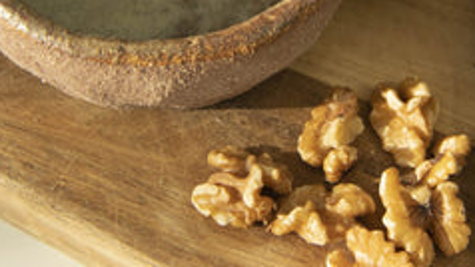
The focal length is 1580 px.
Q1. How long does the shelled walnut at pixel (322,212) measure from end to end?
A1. The physical length of the shelled walnut at pixel (322,212) comes to roughly 3.0cm.

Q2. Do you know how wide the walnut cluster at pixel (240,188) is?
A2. The walnut cluster at pixel (240,188) is approximately 2.8cm in width.

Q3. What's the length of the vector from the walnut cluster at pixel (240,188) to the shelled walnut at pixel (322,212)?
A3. A string stretched from the walnut cluster at pixel (240,188) to the shelled walnut at pixel (322,212) would measure 2.3cm.

